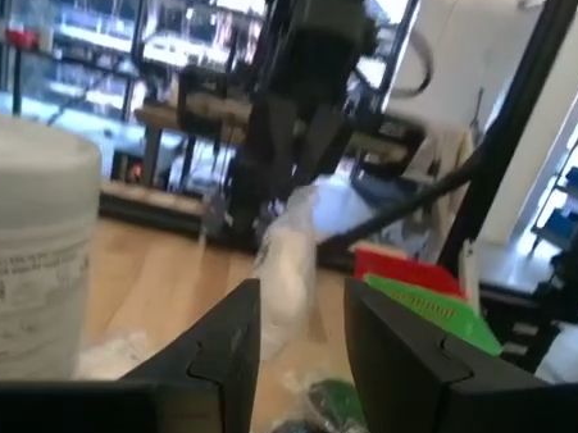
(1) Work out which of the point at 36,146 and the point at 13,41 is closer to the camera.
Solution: the point at 36,146
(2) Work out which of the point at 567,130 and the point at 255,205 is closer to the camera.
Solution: the point at 255,205
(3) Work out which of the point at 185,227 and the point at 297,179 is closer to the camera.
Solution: the point at 297,179
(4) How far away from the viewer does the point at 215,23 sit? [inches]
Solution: ~157.3 inches
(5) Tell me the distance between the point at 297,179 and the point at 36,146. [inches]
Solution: ~6.0 inches
